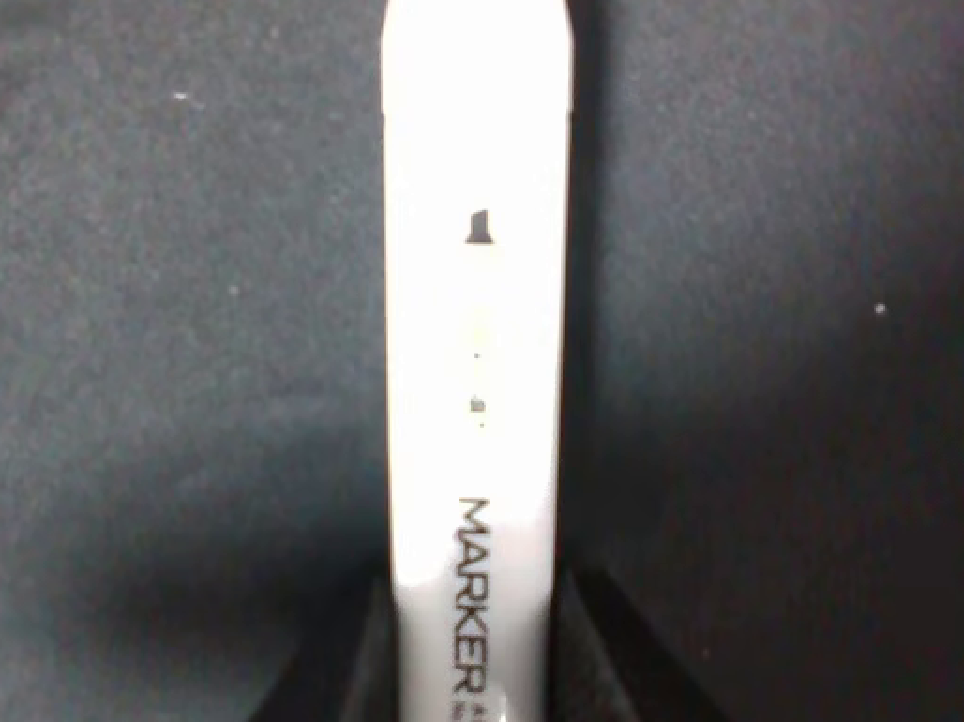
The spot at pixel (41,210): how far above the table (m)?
Around 0.000 meters
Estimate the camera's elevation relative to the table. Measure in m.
Around 0.111 meters
